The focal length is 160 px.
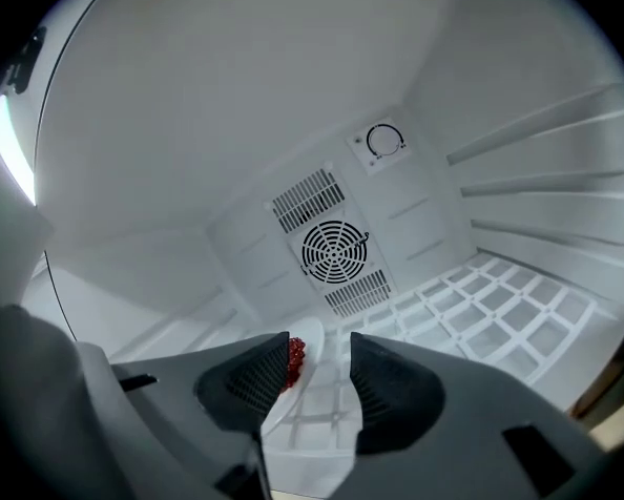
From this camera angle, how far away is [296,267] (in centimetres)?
21.5

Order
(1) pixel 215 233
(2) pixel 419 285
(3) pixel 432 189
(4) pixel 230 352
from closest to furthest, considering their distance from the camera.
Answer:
(4) pixel 230 352 → (3) pixel 432 189 → (2) pixel 419 285 → (1) pixel 215 233

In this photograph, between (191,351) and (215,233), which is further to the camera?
(215,233)

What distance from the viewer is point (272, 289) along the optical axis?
230mm

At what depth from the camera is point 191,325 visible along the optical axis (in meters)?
0.15

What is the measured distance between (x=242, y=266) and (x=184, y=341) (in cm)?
12.8

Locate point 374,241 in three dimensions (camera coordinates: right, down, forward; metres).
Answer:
(0.078, -0.012, 0.189)

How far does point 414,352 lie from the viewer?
0.06m

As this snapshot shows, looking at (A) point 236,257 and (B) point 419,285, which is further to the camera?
(A) point 236,257

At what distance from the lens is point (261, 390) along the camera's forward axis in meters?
0.06

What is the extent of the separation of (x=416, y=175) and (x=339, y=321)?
0.743ft

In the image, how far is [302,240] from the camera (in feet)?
0.65

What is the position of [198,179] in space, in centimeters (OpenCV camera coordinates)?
(-10.9, -6.9, 12.8)

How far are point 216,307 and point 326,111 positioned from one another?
272 mm

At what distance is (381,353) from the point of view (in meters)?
0.06

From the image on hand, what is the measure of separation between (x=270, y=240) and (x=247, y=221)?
1.70 inches

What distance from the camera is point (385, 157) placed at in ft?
0.54
